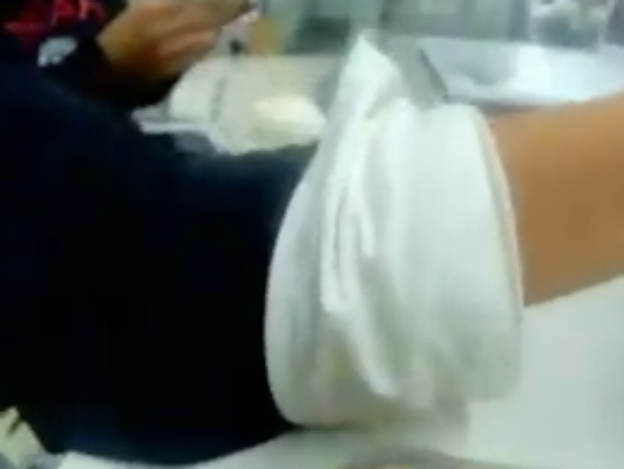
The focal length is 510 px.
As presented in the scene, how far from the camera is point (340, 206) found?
0.445 ft

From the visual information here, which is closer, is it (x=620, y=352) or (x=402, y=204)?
(x=402, y=204)

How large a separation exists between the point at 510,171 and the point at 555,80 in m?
0.260

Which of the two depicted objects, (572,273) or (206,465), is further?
(206,465)

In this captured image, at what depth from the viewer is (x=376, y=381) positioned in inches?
5.40

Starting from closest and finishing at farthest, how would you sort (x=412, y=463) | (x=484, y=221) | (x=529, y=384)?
(x=484, y=221), (x=412, y=463), (x=529, y=384)

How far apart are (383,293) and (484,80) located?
8.99 inches

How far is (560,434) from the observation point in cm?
19.2

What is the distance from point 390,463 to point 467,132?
0.425ft

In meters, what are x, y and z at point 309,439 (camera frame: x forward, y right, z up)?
(0.196, -0.003, -0.083)

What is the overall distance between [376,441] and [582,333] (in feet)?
0.483

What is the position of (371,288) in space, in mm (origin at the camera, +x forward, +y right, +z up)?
(131, 15, -14)

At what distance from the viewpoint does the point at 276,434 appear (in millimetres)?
192

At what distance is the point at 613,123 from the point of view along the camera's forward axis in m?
0.120

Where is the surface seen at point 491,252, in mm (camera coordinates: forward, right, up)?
(124, 45, -5)

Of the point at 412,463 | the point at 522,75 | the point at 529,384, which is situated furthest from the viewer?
the point at 522,75

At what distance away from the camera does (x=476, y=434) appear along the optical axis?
0.645 ft

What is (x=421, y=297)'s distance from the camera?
0.128 metres

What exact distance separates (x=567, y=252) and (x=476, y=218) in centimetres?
3.0

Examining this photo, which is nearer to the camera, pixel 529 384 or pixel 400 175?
pixel 400 175

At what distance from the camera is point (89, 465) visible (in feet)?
0.585

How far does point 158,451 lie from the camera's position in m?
0.172

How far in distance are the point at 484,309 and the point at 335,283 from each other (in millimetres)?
39
